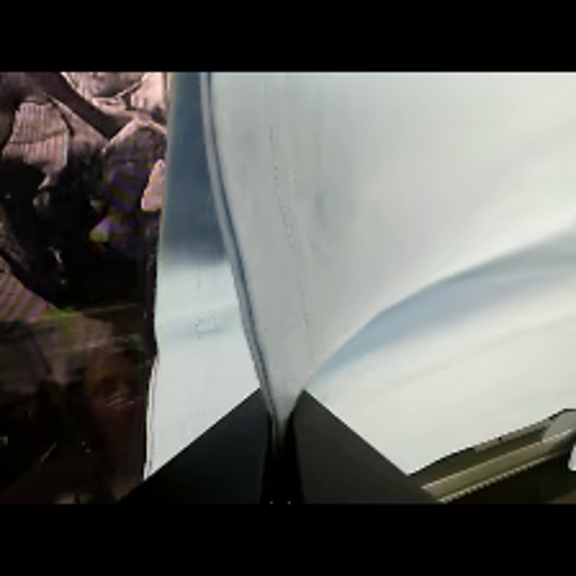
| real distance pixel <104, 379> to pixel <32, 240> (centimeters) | 8 |
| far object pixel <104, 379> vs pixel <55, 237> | pixel <104, 379> |
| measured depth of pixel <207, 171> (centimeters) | 22 |
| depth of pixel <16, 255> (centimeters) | 21 |
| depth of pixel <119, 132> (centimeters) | 20 |
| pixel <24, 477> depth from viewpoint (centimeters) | 27 |
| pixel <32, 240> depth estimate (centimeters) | 21 |
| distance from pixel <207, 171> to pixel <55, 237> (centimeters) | 6 |
